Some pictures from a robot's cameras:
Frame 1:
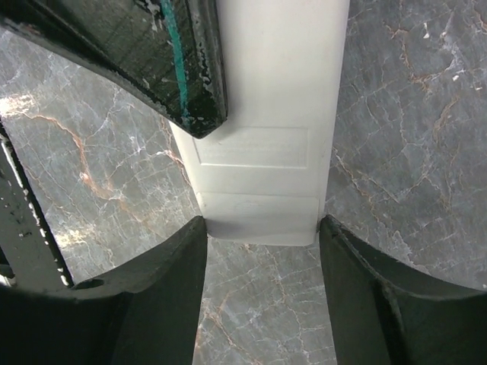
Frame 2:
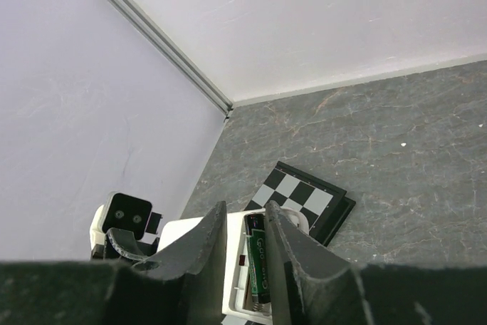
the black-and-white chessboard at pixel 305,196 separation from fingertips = 14 inches.
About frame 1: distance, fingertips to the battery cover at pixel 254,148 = 2 inches.
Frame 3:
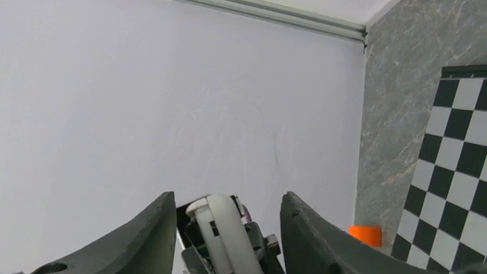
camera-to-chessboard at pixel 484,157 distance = 15 inches.
